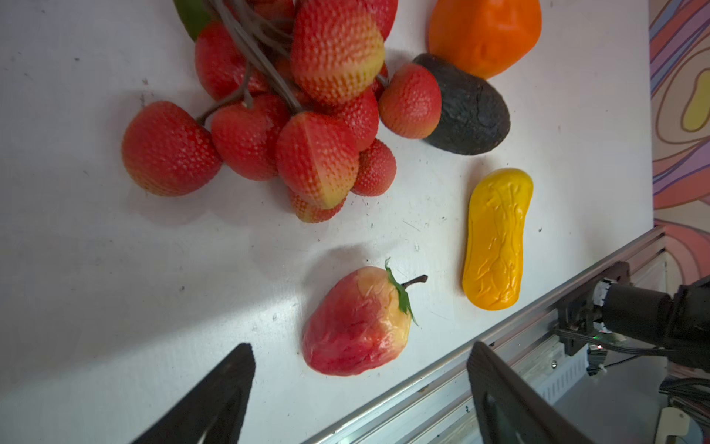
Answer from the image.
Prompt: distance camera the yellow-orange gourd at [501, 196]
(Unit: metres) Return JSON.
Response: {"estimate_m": 0.218}

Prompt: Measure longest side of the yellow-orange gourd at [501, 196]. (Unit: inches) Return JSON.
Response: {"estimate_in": 4.6}

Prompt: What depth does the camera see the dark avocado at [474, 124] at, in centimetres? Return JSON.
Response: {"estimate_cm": 17.7}

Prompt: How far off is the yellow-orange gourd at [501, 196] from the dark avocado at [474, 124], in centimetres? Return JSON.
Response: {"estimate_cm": 7.4}

